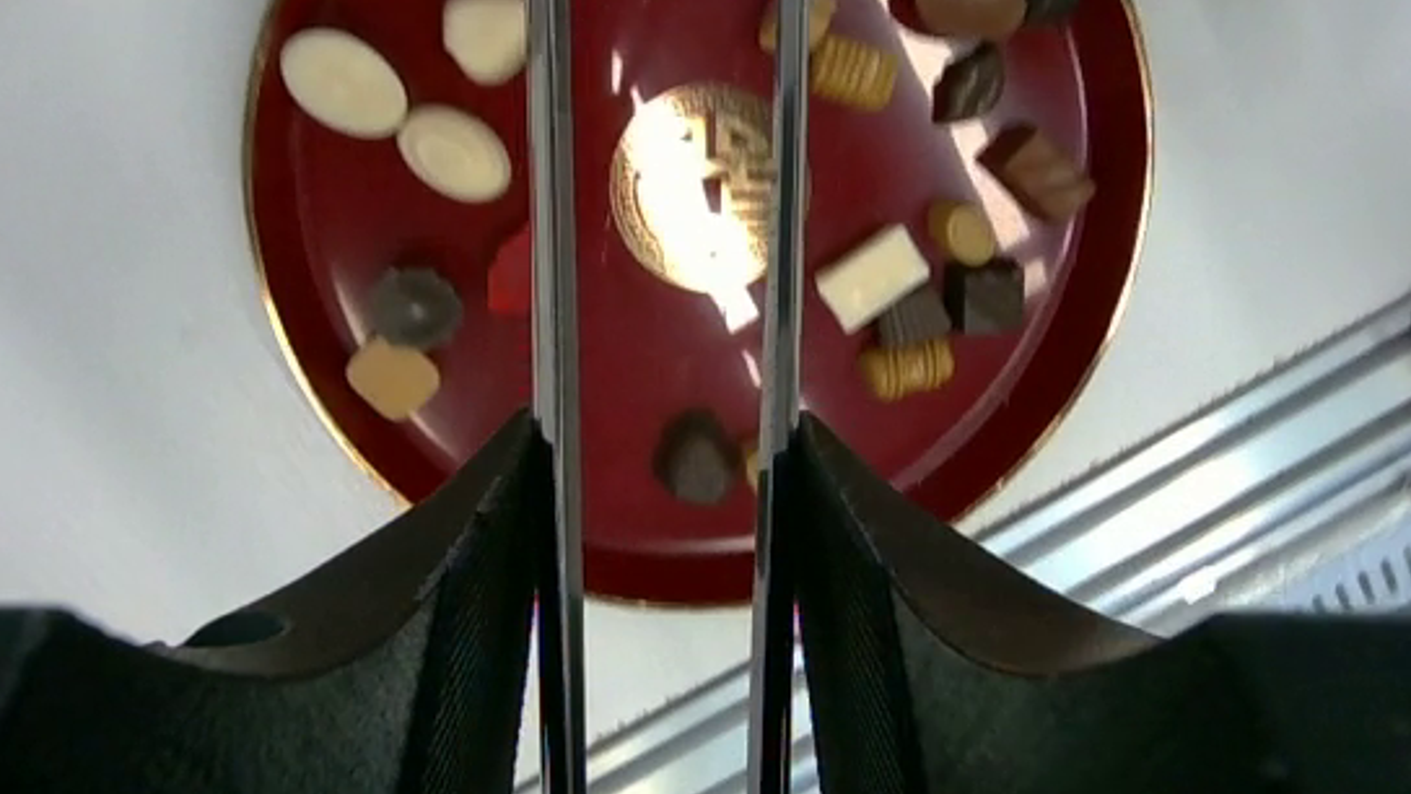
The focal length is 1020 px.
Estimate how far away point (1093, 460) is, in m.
0.404
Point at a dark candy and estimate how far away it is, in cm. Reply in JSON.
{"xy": [971, 84], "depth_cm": 34.8}
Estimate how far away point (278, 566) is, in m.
0.375
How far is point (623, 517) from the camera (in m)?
0.382
